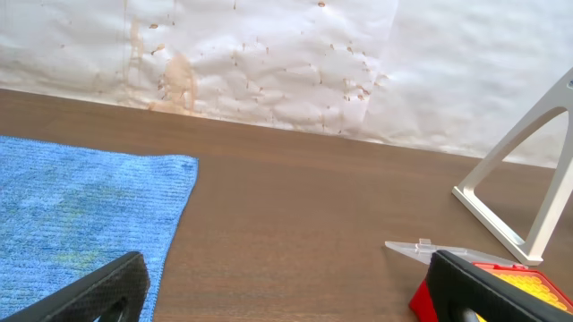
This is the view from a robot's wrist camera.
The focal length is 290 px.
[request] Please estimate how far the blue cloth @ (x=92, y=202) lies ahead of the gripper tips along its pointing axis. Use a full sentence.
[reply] The along-axis distance from the fingertips to the blue cloth @ (x=92, y=202) works out to 0.193 m.
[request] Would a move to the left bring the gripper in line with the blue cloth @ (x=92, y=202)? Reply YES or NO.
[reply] YES
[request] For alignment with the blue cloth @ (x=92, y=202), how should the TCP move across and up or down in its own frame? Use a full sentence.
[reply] The sideways and vertical offset from the gripper's axis to the blue cloth @ (x=92, y=202) is 0.231 m to the left and 0.117 m down.
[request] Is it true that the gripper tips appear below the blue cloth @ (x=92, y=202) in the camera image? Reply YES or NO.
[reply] YES.
